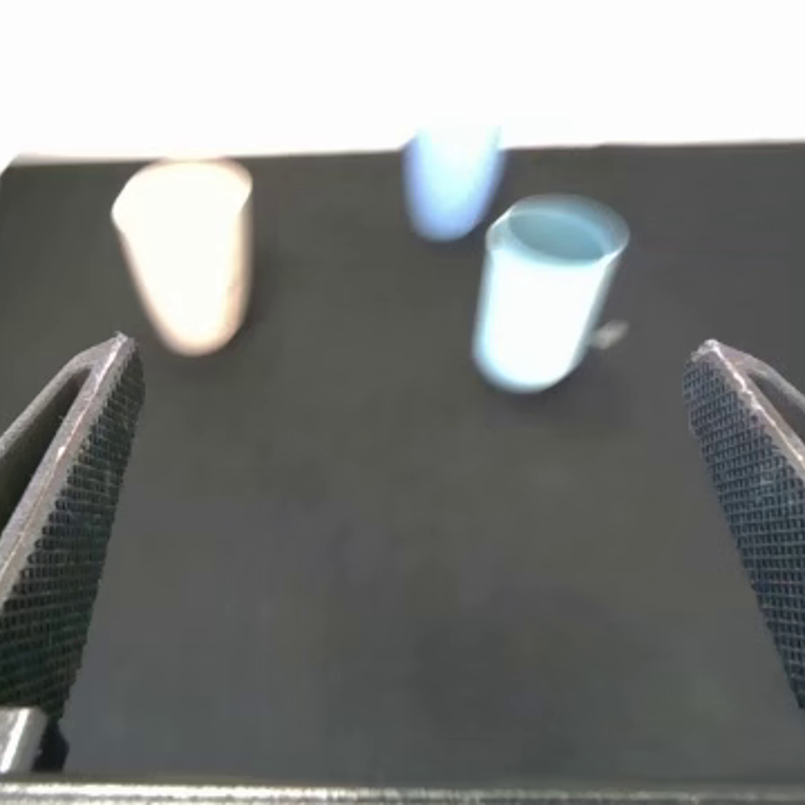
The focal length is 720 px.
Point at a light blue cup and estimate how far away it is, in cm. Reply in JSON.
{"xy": [555, 242], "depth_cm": 45.7}
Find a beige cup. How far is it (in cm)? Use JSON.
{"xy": [184, 202], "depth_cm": 47.1}
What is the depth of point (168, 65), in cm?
66.1
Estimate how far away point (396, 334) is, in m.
0.51
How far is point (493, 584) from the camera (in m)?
0.37
